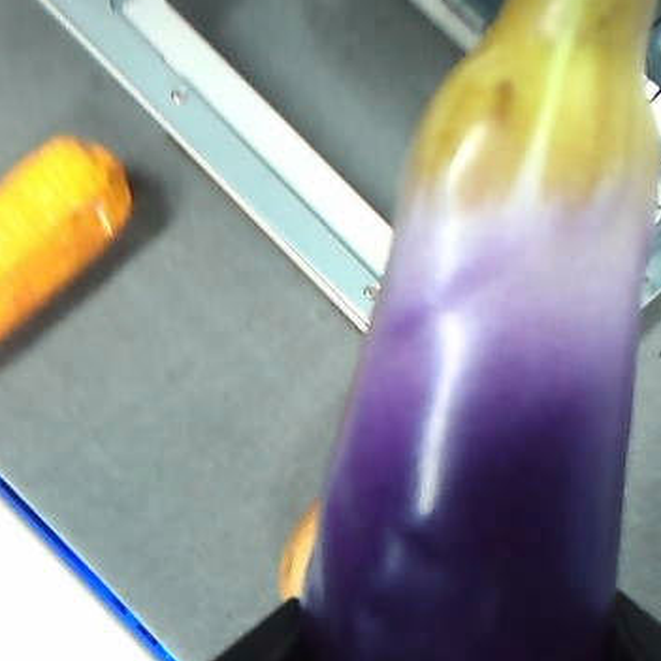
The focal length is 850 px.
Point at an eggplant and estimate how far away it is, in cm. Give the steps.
Location: (458, 599)
Opposite edges: (348, 412), (628, 430)
Size in pixels = sqrt((628 - 348)^2 + (430 - 412)^2) = 281 px
Real size ≈ 3.5 cm
Distance = focal length * real size / size in pixels = 850 * 3.5 / 281 = 10.6 cm
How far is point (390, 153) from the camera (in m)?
0.422
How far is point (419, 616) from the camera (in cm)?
10.0
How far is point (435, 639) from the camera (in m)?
0.100
